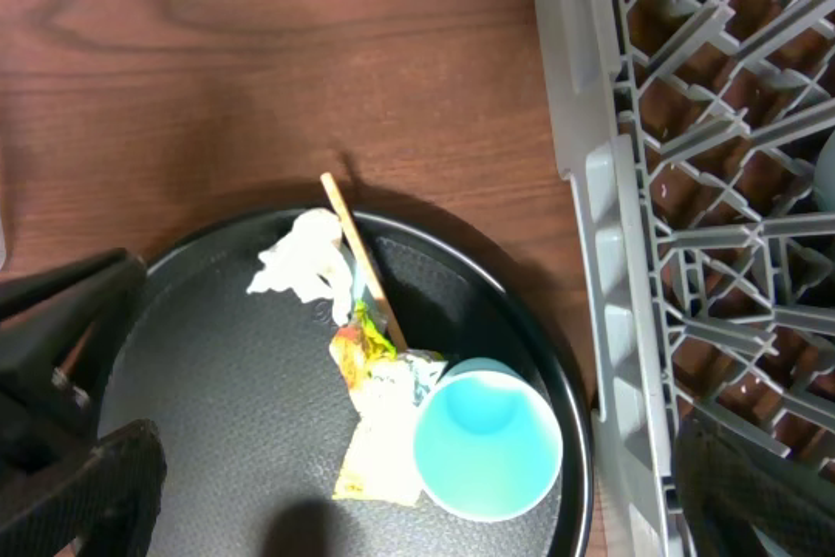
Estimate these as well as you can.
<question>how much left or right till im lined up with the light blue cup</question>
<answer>Right: 4.4 centimetres</answer>
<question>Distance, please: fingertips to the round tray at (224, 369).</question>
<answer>Approx. 29.1 centimetres</answer>
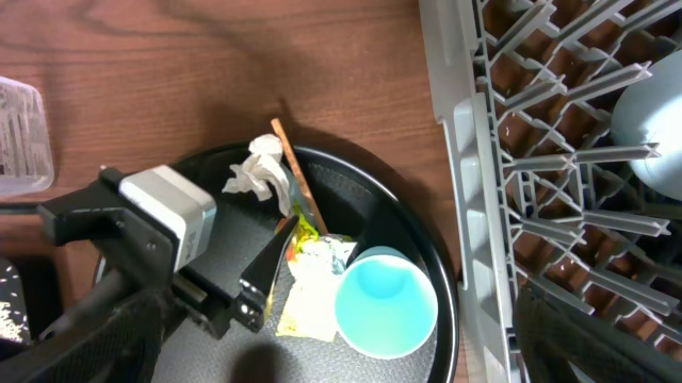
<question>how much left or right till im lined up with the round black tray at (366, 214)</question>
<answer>Right: 2.5 centimetres</answer>
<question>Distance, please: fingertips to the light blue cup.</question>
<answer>Approx. 23.6 centimetres</answer>
